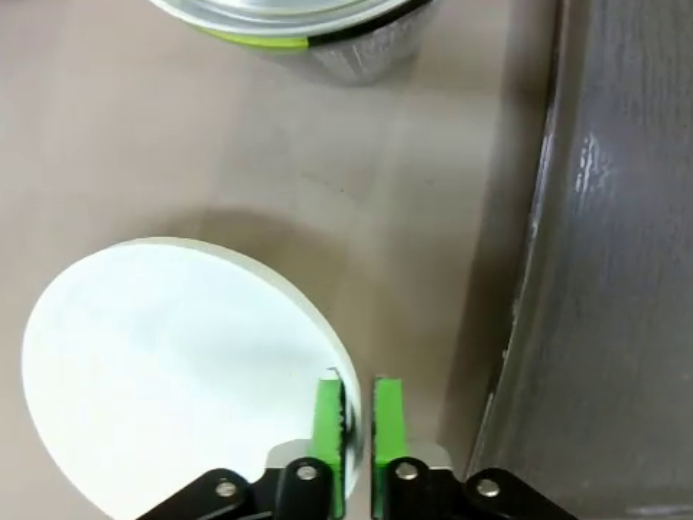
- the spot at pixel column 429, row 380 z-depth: 187 mm.
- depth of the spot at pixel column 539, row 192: 161 mm.
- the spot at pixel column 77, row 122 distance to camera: 171 mm.
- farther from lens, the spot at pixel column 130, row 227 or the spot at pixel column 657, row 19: The spot at pixel column 130, row 227.
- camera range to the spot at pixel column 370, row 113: 163 mm.
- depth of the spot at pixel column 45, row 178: 178 mm.
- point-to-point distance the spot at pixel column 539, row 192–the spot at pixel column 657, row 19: 76 mm.
